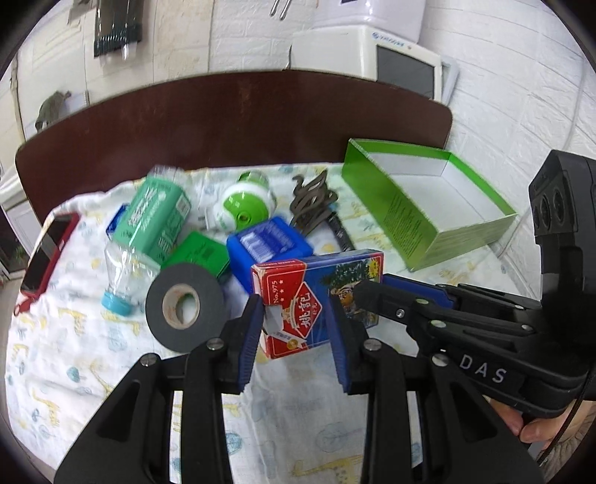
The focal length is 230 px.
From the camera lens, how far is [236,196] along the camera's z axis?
0.221 meters

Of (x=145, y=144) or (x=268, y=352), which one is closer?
(x=268, y=352)

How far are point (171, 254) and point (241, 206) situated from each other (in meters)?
0.087

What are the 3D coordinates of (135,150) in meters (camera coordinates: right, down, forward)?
(-0.232, -0.131, 0.242)

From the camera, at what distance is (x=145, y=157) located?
0.255 metres

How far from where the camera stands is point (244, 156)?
309mm

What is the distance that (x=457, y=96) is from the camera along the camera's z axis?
0.329m

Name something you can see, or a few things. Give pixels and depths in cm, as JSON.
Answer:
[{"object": "green carton", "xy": [200, 253], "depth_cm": 20.9}, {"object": "blue cap", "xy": [117, 303], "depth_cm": 15.5}, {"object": "green-and-white round jar", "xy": [244, 208], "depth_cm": 22.5}, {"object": "blue plastic case", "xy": [268, 242], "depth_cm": 18.2}, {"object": "red-and-blue card box", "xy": [317, 298], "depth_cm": 13.4}, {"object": "grey tape roll", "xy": [184, 306], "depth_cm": 18.6}]

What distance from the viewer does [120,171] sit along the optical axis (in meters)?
0.251

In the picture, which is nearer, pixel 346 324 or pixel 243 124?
pixel 346 324

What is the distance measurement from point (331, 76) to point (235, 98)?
135 millimetres

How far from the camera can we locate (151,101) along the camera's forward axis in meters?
0.205

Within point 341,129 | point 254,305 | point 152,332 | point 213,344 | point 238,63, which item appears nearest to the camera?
point 213,344

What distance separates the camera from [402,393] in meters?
0.052

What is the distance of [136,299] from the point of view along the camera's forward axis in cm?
17.7

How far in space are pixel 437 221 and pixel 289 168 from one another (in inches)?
9.98

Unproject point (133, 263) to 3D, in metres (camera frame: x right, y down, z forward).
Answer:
(-0.145, 0.018, 0.161)

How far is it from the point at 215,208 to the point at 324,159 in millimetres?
202
